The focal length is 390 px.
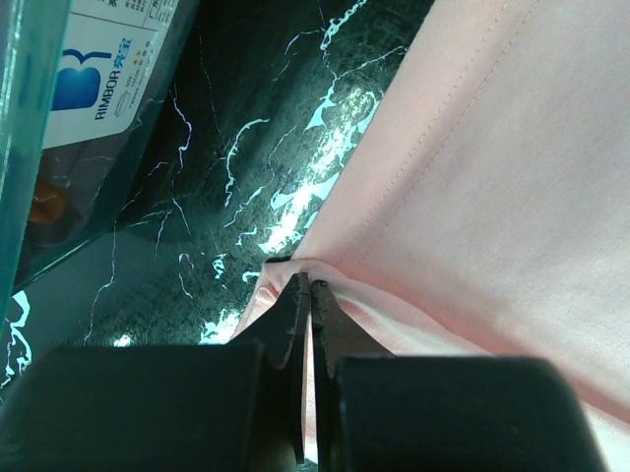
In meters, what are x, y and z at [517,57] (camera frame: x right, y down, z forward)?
(0.059, -0.053, 0.111)

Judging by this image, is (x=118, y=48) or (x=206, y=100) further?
(x=206, y=100)

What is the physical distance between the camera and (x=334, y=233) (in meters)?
0.147

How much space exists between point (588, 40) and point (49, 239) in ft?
0.617

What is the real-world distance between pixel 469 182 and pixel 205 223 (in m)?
0.106

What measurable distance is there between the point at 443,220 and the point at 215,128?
9.2 cm

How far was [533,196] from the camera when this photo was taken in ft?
0.397

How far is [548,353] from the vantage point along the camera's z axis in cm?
13.6

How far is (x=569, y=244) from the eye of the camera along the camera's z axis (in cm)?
12.3

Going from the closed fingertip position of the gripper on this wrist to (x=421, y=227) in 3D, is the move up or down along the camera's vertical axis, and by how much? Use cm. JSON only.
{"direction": "up", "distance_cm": 2.4}

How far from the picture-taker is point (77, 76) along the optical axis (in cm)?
9.0

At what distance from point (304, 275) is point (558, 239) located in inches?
3.47

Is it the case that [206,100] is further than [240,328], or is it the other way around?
[206,100]

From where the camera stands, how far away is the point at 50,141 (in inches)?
3.75

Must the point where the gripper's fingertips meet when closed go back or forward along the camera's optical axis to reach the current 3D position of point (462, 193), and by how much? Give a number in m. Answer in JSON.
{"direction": "back", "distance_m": 0.021}

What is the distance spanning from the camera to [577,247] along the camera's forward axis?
0.122 metres

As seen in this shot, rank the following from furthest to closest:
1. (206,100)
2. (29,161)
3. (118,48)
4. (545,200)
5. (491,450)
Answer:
(206,100) → (545,200) → (118,48) → (29,161) → (491,450)

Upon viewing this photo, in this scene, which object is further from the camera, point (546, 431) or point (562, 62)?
point (562, 62)

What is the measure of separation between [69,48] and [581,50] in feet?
0.427

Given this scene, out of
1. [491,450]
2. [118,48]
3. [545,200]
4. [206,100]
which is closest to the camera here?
[491,450]

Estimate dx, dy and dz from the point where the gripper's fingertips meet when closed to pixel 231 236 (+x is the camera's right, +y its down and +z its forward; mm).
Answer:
(-34, -21, 13)

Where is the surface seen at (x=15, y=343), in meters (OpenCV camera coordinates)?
(-0.190, 0.066, 0.240)

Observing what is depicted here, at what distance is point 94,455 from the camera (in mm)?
28

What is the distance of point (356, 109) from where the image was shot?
0.130 meters

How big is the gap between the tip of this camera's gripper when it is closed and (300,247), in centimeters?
1.7

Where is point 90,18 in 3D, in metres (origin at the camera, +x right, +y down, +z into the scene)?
(-0.050, -0.048, 0.083)

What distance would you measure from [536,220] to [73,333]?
9.41 inches
